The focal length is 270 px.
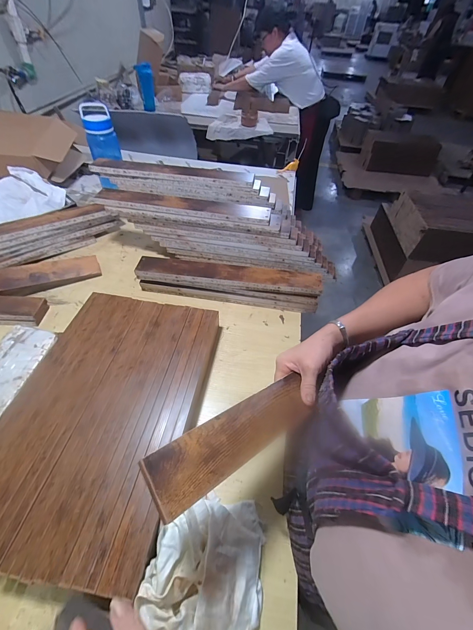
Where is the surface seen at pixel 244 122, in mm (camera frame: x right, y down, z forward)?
(50, -1237, 1702)

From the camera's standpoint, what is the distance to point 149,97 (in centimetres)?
182.4

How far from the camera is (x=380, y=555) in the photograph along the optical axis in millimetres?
202

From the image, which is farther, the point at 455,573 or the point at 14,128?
the point at 14,128

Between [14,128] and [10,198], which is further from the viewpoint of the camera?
[14,128]

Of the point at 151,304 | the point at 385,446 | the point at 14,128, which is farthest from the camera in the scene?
the point at 14,128

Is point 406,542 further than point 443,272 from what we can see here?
No

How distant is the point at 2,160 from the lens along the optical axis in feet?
3.095

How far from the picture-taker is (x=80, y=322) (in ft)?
1.874

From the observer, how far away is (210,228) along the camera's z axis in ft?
2.321

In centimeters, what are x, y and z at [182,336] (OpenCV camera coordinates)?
(-11.6, 4.6, 56.6)

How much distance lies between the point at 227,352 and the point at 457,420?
1.466ft

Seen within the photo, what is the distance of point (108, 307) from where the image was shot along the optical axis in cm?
59.9

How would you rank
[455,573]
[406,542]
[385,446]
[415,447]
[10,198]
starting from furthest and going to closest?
[10,198], [385,446], [415,447], [406,542], [455,573]

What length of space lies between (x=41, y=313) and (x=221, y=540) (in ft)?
2.008

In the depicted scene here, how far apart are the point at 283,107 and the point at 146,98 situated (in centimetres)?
100.3

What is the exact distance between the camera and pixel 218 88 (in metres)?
2.178

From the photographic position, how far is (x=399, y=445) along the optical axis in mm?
241

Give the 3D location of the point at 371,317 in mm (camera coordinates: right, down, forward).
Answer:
(218, 4, 426)

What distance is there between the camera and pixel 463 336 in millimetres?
227

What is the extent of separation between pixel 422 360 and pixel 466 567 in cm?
14.5

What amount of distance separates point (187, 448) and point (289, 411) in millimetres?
153
